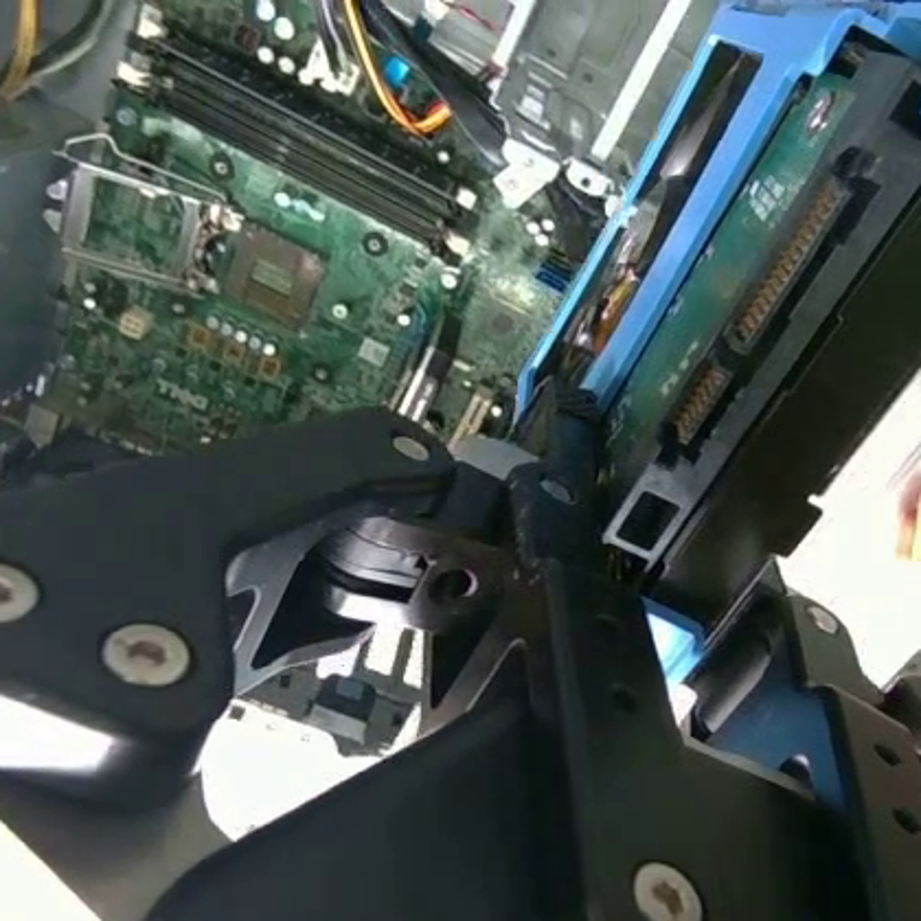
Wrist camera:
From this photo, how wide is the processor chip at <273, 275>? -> roughly 41 mm
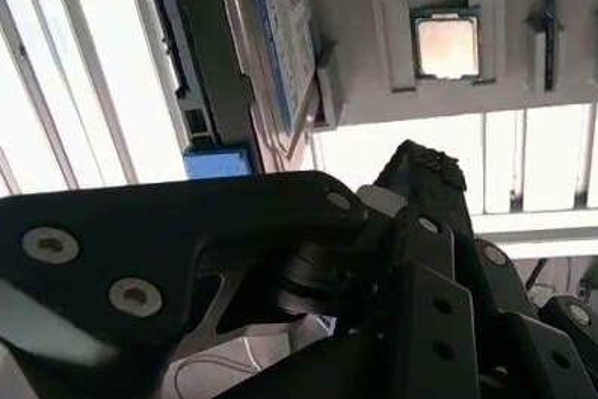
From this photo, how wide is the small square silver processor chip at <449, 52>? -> roughly 31 mm
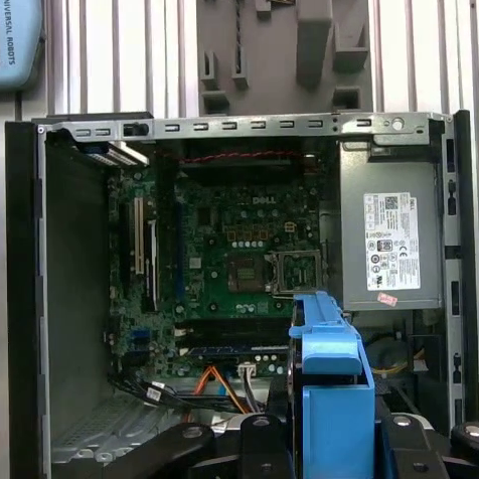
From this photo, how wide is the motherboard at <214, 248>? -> roughly 244 mm
